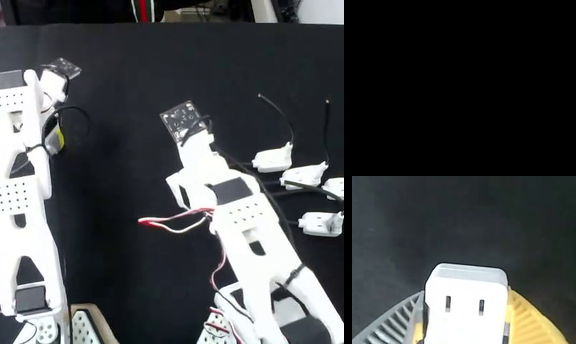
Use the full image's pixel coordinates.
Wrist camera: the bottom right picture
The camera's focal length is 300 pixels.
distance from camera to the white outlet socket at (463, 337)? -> Around 116 mm
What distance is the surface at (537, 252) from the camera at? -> Around 128 mm
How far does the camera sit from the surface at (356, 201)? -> Around 117 mm
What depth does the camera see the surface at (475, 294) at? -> Around 110 mm
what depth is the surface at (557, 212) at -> Around 120 mm
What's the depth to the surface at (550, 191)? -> Around 116 mm
